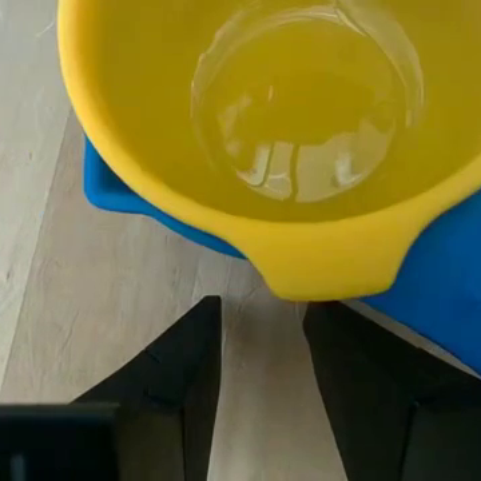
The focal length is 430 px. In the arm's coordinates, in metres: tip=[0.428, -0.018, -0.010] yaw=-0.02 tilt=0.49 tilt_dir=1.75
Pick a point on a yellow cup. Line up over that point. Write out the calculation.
Yellow cup: pixel (303, 120)
Where the gripper would land: (269, 319)
Offset right in the picture ≈ 0.010 m
Offset up in the picture ≈ 0.048 m
Picture right, in the arm's axes = (cos(yaw), sin(yaw)) = (cos(-0.02), sin(-0.02)) = (1.000, -0.020)
Picture up, in the arm's axes = (-sin(yaw), cos(yaw)) = (0.020, 1.000)
Move = offset right × picture right + offset up × picture up = 0.010 × (1.000, -0.020) + 0.048 × (0.020, 1.000) = (0.011, 0.048) m
New position = tip + move = (0.428, -0.018) + (0.011, 0.048) = (0.439, 0.030) m
Length of the move = √(0.011² + 0.048²) = 0.049 m
Lined up to begin with (within 0.02 m)? 0.049 ≥ 0.02, so no
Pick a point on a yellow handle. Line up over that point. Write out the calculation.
Yellow handle: pixel (328, 261)
Where the gripper would land: (269, 319)
Offset right in the picture ≈ 0.011 m
Offset up in the picture ≈ 0.011 m
Picture right, in the arm's axes = (cos(yaw), sin(yaw)) = (cos(-0.02), sin(-0.02)) = (1.000, -0.020)
Picture up, in the arm's axes = (-sin(yaw), cos(yaw)) = (0.020, 1.000)
Move = offset right × picture right + offset up × picture up = 0.011 × (1.000, -0.020) + 0.011 × (0.020, 1.000) = (0.011, 0.011) m
New position = tip + move = (0.428, -0.018) + (0.011, 0.011) = (0.439, -0.007) m
Length of the move = √(0.011² + 0.011²) = 0.016 m
Lined up to begin with (within 0.02 m)? 0.016 < 0.02, so yes
